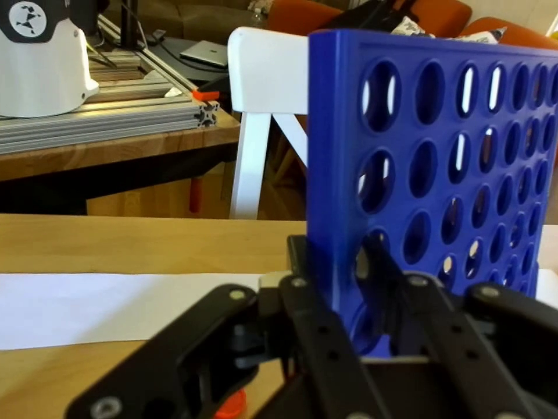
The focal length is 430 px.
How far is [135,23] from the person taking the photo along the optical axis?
79.0cm

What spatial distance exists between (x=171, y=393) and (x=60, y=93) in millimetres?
522

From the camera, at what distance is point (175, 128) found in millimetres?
584

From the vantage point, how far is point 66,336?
30.9 centimetres

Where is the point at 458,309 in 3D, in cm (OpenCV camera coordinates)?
(4.6, 2.5, 11.1)

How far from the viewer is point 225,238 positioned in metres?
0.44

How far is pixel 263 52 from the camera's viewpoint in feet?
1.66

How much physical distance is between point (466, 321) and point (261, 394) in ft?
0.78

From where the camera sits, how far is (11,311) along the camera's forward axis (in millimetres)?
316

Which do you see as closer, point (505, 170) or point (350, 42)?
point (350, 42)

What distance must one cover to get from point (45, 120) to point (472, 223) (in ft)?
1.57

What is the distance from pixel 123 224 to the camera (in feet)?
1.39

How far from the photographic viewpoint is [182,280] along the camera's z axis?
1.250 ft

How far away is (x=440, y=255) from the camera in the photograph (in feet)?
0.67

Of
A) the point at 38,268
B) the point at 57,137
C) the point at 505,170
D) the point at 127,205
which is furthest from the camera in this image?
the point at 127,205

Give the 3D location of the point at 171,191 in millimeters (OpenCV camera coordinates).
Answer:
(-342, -56, 1337)

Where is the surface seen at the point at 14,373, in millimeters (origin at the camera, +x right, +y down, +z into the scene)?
(-178, 110, 279)

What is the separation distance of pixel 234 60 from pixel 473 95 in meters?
0.35

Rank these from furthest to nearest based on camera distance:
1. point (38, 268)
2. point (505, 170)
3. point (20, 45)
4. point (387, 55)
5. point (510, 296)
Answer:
1. point (20, 45)
2. point (38, 268)
3. point (505, 170)
4. point (387, 55)
5. point (510, 296)

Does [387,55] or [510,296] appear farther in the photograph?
[387,55]

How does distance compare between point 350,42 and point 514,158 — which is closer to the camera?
point 350,42

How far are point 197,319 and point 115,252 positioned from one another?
312 mm

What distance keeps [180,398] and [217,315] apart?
2.8 centimetres
